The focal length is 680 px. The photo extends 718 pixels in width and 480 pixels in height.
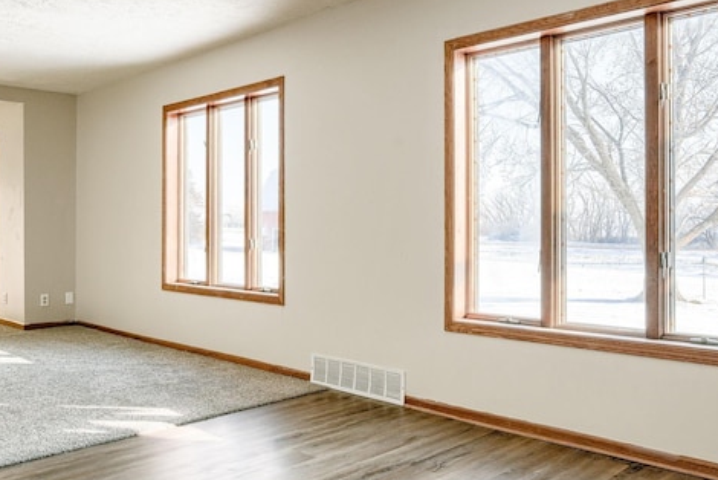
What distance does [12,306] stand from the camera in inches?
297

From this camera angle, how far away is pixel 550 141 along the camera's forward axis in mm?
3752

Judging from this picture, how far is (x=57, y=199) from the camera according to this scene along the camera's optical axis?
755cm

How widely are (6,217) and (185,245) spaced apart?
8.68 feet

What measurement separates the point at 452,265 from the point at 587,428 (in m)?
1.15

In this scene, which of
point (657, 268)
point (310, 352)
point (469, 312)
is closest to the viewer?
point (657, 268)

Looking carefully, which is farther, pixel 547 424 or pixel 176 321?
pixel 176 321

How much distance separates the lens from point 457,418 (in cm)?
399

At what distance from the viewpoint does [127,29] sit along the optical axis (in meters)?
5.17

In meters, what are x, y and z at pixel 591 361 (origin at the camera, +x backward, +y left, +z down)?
(-3.47, -1.18, 0.62)

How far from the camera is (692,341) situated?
3.23m

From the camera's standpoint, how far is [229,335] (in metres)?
5.64

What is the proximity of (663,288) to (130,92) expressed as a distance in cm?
545

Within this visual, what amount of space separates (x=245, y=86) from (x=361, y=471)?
11.3ft

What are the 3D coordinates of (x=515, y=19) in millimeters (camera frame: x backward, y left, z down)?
(-3757, -867, -1223)

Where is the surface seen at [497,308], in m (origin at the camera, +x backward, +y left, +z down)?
(-4.00, -0.81, 0.40)

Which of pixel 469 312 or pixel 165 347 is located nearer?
pixel 469 312

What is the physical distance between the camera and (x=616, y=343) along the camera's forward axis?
11.1ft

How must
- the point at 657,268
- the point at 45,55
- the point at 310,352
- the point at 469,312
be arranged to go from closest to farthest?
the point at 657,268
the point at 469,312
the point at 310,352
the point at 45,55

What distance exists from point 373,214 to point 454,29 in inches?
49.8

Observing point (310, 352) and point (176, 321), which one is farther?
point (176, 321)

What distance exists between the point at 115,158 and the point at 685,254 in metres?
5.66

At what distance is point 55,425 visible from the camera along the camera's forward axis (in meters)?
3.78
